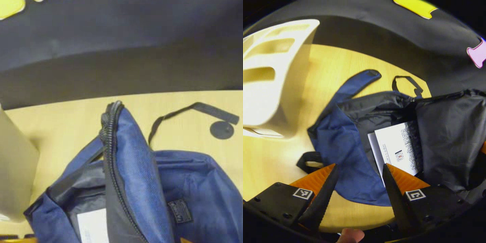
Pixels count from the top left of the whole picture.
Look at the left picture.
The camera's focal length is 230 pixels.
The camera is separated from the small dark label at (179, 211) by 0.33 meters.
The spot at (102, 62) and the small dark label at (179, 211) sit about 0.42 meters from each other.
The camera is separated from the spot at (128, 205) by 0.12 meters.
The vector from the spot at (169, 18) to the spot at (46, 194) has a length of 0.47 meters.
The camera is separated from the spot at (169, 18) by 0.42 meters.
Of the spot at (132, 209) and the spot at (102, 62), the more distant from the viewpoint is the spot at (102, 62).
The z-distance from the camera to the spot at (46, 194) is 0.43 meters.
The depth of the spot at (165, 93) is 0.62 meters.
